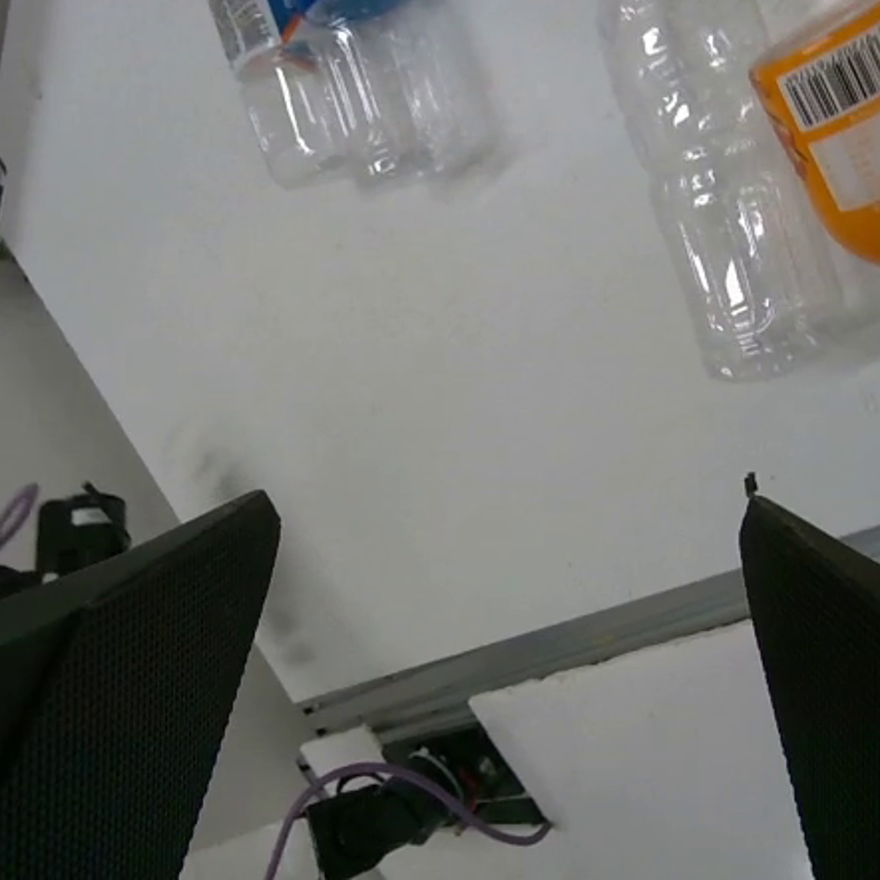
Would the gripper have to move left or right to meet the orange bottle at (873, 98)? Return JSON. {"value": "right"}
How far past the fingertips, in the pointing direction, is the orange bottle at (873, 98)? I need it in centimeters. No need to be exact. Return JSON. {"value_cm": 15}
